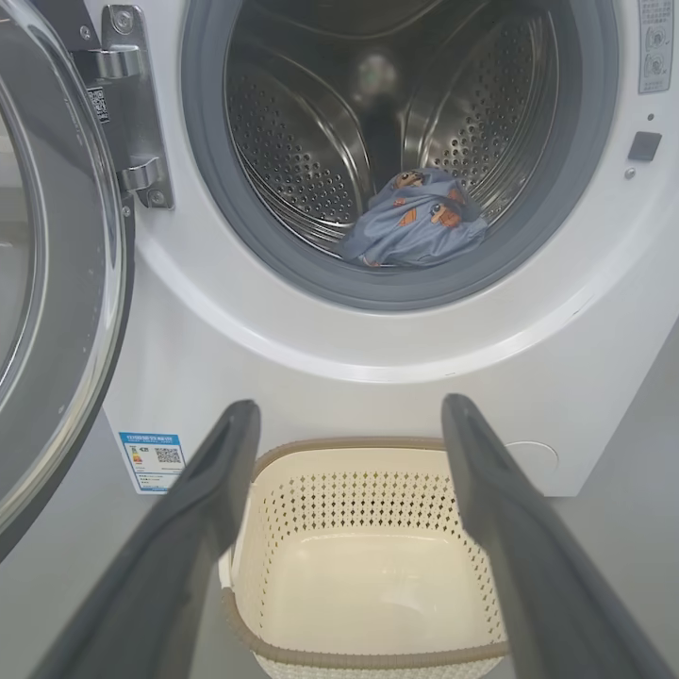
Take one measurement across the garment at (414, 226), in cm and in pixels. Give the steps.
Real span: about 12.1 cm
Edge pixels: (365, 264), (462, 191)
Span in the image = sqrt((462 - 365)^2 + (264 - 191)^2) = 121 px
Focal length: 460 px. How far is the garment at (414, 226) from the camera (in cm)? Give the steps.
Depth = focal length * real span / span in the image = 460 * 12.1 / 121 = 46.0 cm
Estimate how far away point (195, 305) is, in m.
0.41
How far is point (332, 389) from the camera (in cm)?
47.1
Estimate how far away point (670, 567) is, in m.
0.54
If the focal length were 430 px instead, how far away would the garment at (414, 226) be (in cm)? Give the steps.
Depth = focal length * real span / span in the image = 430 * 12.1 / 121 = 43.0 cm
